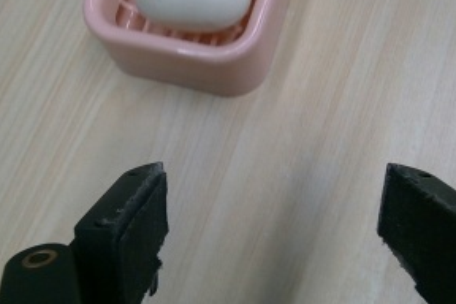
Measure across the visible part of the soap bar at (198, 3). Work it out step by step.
Actual size ≈ 4.8 cm
Edges: (136, 3), (249, 3)
Apparent size = 249 − 136 = 113 px
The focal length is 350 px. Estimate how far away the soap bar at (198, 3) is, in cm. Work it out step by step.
Depth = focal length × actual size ÷ apparent size = 350 × 4.8 ÷ 113 = 14.9 cm
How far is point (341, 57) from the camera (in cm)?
17.2
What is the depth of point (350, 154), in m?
0.161
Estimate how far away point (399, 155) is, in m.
0.159
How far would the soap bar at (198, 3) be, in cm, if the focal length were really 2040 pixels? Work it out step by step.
Depth = focal length × actual size ÷ apparent size = 2040 × 4.8 ÷ 113 = 86.7 cm
